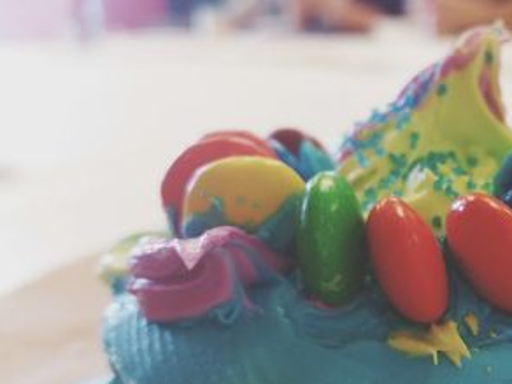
Along the viewing direction, how far away is the red candy located at (407, 260)? Roughly is fine.
Roughly 17 centimeters from the viewpoint.
What depth does the camera see the yellow candy located at (241, 190) at? Roughly is fine.
I'd estimate 19 centimeters.
How much distance separates the camera from the candy-coated chocolate candy located at (332, 241)? Roughly is fine.
Maybe 18 centimeters.
